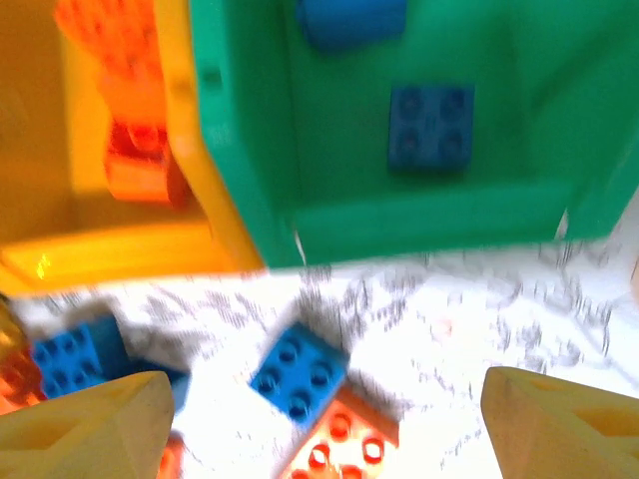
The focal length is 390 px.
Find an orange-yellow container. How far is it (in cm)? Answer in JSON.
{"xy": [41, 230], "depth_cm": 17.9}
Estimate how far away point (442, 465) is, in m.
0.169
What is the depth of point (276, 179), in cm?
13.4
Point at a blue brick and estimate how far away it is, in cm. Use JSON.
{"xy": [431, 117], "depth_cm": 14.9}
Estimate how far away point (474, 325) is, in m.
0.167
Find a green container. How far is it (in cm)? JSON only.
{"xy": [294, 115], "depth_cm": 17.6}
